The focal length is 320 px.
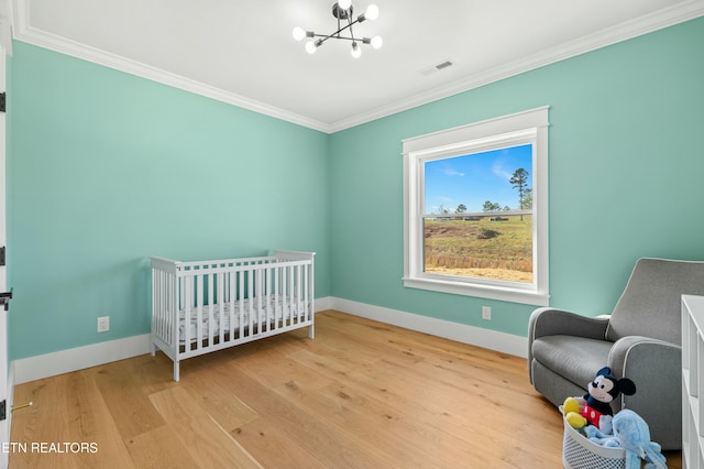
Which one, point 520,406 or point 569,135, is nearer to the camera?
point 520,406

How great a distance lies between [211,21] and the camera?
206 centimetres

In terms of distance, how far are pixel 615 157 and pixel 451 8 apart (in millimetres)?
1483

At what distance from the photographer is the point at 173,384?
2145mm

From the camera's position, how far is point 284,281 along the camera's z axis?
114 inches

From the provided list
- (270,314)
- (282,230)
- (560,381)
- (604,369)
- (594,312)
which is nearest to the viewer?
(604,369)

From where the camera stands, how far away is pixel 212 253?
308 centimetres

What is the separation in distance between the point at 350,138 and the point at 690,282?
3209mm

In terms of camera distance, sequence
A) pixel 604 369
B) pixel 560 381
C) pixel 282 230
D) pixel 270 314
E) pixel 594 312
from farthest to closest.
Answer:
pixel 282 230
pixel 270 314
pixel 594 312
pixel 560 381
pixel 604 369

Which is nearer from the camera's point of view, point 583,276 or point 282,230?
point 583,276

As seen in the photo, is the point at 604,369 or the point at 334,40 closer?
the point at 604,369

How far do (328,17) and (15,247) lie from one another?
8.31 feet

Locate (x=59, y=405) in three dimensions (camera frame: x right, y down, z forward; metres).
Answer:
(-1.70, 1.00, 1.87)

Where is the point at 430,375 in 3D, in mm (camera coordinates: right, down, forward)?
(563, 1011, 2295)

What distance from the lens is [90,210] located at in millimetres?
2406

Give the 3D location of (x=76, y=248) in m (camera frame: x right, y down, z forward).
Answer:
(-2.02, 0.10, 2.35)

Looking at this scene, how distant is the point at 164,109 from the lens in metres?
2.77

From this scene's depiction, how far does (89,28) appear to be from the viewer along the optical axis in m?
2.13

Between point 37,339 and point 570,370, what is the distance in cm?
333

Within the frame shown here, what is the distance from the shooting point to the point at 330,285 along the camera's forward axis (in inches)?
164

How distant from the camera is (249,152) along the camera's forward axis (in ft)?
11.0

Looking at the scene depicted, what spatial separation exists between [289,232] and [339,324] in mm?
1189

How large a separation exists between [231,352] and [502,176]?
111 inches
